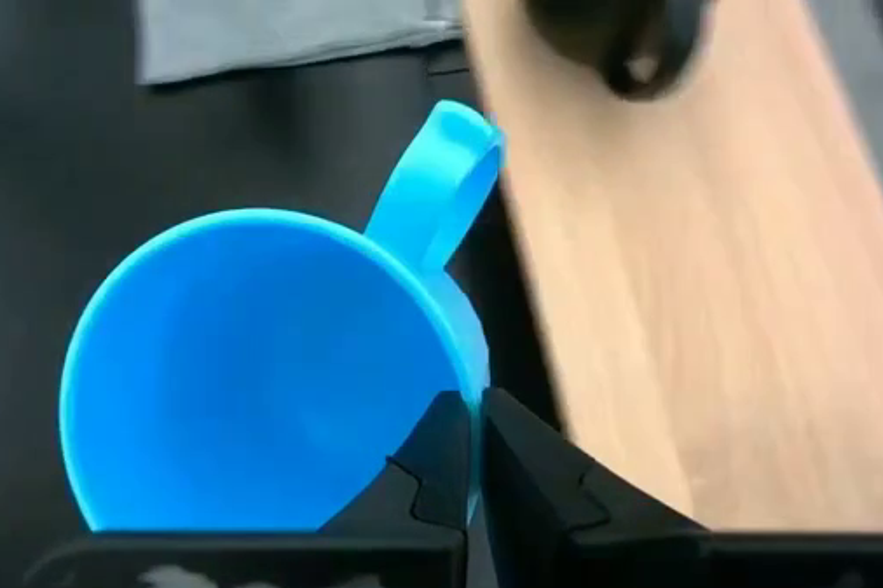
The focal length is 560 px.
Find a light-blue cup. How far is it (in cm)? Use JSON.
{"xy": [276, 337], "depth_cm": 14.8}
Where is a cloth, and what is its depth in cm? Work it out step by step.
Position in the image: (201, 35)
Opposite edges: (140, 41), (435, 41)
Size in pixels = 435 − 140 = 295 px
Physical size ≈ 25.5 cm
Depth = focal length × physical size / size in pixels = 560 × 25.5 / 295 = 48.4 cm
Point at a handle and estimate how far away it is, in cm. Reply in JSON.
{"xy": [445, 171], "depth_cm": 11.0}
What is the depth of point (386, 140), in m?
0.472
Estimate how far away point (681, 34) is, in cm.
22.5
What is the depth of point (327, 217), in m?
0.456
